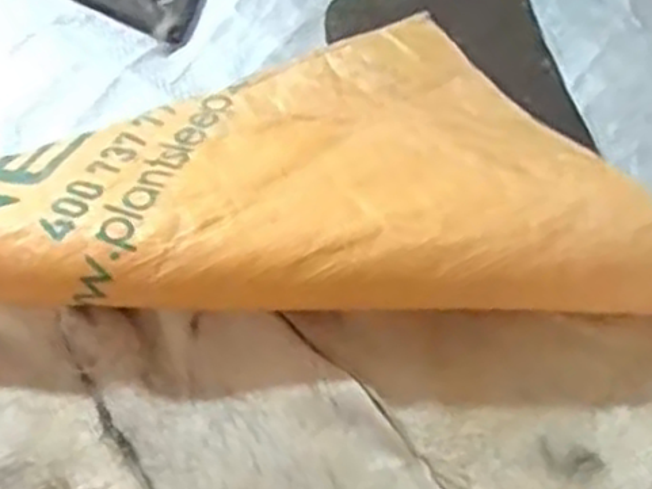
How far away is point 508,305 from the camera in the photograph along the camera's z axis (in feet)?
1.49

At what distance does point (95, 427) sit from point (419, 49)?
0.30 m

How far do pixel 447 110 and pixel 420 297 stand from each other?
13.7cm

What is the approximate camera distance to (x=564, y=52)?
0.59 meters

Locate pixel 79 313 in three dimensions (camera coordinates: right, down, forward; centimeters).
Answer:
(-12.6, 3.5, 46.4)

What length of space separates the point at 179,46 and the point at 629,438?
0.34m

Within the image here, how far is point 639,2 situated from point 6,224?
0.40m

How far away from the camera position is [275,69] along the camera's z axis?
0.57 m

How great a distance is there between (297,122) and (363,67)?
63 mm

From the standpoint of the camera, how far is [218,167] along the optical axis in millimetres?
495

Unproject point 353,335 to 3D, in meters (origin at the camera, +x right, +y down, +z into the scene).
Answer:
(0.013, 0.047, 0.482)

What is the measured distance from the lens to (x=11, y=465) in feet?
1.40

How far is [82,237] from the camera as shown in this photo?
0.45 meters

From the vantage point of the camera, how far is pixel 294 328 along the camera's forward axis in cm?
47.8

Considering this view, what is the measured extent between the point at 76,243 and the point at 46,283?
25mm

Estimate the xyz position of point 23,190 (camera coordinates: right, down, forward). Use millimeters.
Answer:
(-158, -28, 476)

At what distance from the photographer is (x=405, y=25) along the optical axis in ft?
1.96

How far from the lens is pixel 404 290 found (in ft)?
1.48
